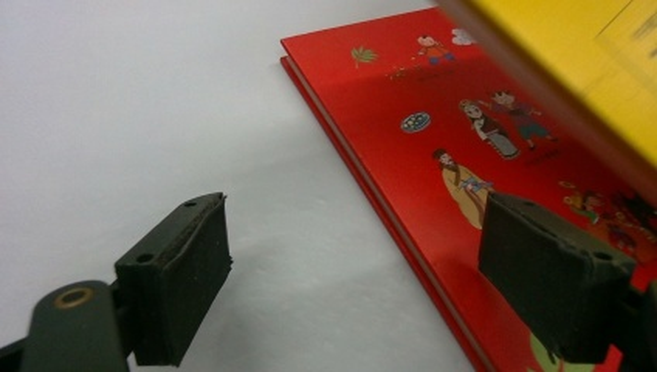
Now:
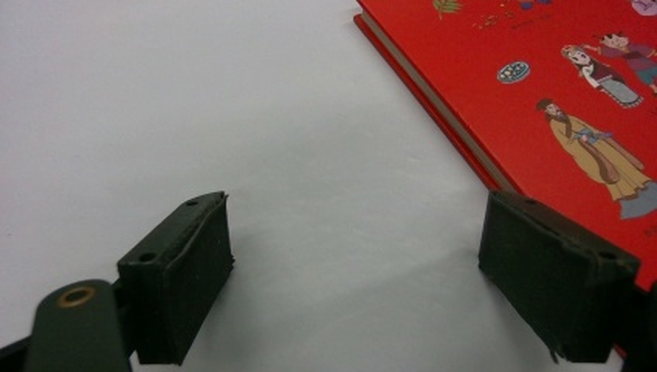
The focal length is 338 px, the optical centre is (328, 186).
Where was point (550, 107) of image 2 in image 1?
[444, 157]
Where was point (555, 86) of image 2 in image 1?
[450, 136]
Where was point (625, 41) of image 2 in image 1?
[511, 99]
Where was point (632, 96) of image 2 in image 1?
[513, 149]
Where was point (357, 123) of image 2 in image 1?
[272, 163]
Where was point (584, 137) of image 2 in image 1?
[470, 185]
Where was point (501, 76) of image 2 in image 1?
[404, 126]
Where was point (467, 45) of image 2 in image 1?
[377, 95]
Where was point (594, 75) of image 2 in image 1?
[483, 128]
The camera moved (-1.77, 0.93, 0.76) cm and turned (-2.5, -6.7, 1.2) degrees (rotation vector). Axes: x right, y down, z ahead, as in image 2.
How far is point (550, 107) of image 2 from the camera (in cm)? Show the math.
Same point in image 1: (444, 157)
Lens distortion: small
Corrected for the turn = (444, 157) rotated by (2.5, 6.7, -1.2) degrees = (490, 137)
Disparity in x = 490 - 550 = -60 px
Pixels from centre = 490 - 328 = 162 px
Depth = (focal length · move right - pixels from centre · move ahead) / disparity = (338 · (-1.77) - 162 · 0.76) / (-60) = (-598.26 - 123.12) / (-60) = -721.38 / (-60) = 12.0 cm
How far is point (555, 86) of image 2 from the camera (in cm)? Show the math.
Same point in image 1: (450, 136)
Lens distortion: small
Corrected for the turn = (450, 136) rotated by (2.5, 6.7, -1.2) degrees = (497, 115)
Disparity in x = 497 - 555 = -58 px
Pixels from centre = 497 - 328 = 169 px
Depth = (focal length · move right - pixels from centre · move ahead) / disparity = (338 · (-1.77) - 169 · 0.76) / (-58) = (-598.26 - 128.44) / (-58) = -726.7 / (-58) = 12.5 cm
